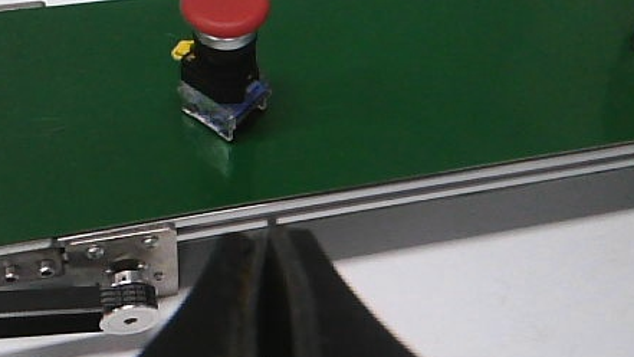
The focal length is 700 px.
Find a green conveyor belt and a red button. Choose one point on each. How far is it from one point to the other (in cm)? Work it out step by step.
Green conveyor belt: at (38, 127), depth ≈ 34.8 cm
Red button: at (223, 5), depth ≈ 29.4 cm
Difference in the image plane ≈ 10.8 cm
Depth difference = 34.8 − 29.4 = 5.4 cm
Distance = √(difference in the image plane² + depth difference²) = √(10.8² + 5.4²) = 12.1 cm
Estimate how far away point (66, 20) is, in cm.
39.5
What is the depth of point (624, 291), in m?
0.383
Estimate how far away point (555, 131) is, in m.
0.360
